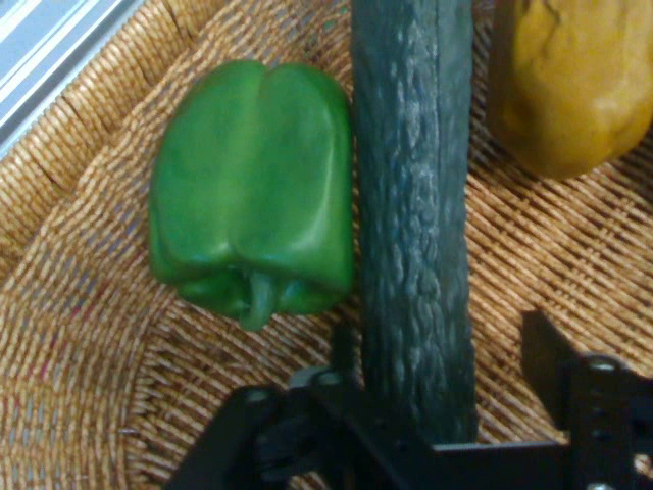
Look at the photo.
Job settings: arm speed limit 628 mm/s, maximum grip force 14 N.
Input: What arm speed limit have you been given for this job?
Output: My arm speed limit for this job is 628 mm/s.
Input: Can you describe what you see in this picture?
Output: A green bell pepper, a long dark green cucumber and part of a yellow item lie in a woven basket, with black gripper parts at the bottom edge.
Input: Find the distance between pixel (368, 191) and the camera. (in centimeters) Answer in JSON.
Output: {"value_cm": 19.3}
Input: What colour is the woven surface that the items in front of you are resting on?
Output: Golden brown
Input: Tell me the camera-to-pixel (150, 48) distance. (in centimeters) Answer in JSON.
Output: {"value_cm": 21.0}
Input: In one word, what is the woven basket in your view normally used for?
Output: Storage
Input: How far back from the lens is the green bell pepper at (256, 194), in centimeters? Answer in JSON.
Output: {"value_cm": 18.7}
